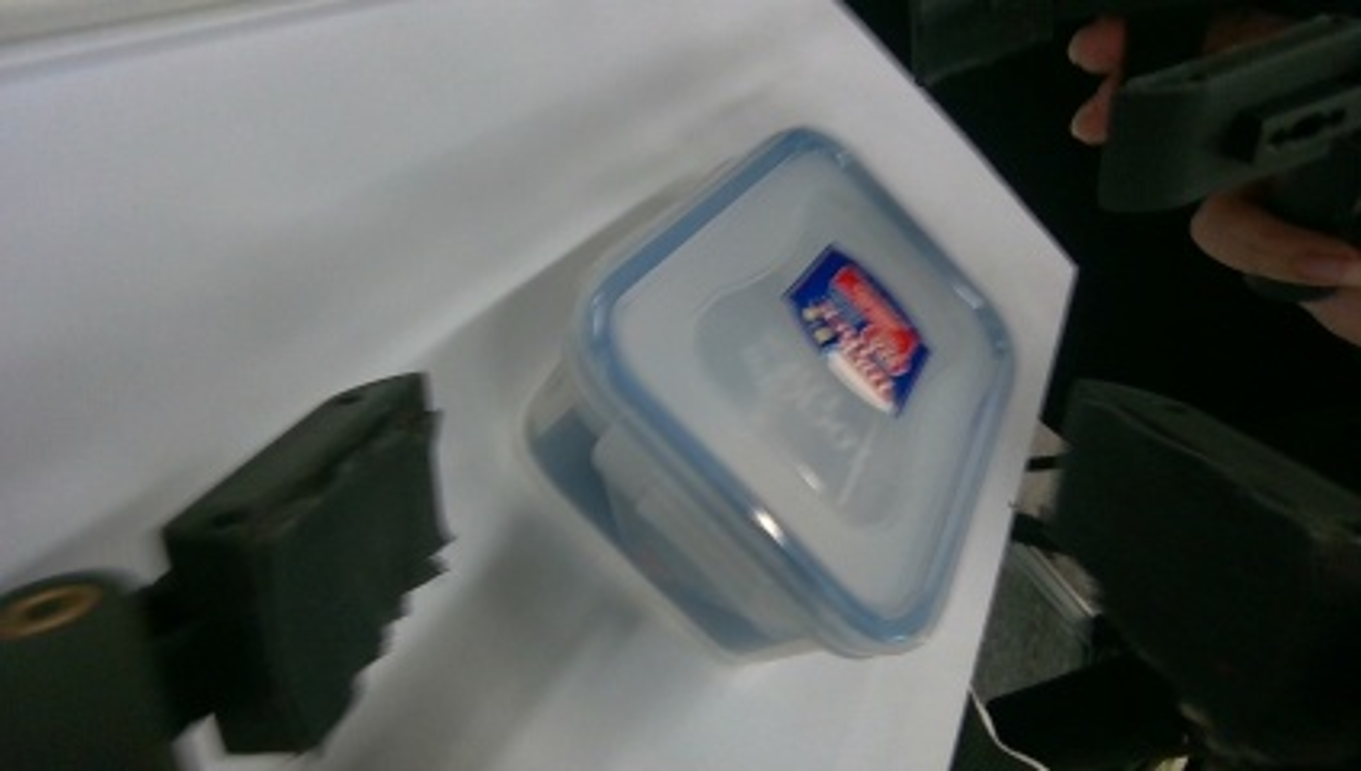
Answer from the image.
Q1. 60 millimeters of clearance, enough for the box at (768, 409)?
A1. No

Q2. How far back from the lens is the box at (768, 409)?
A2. 5.3 inches

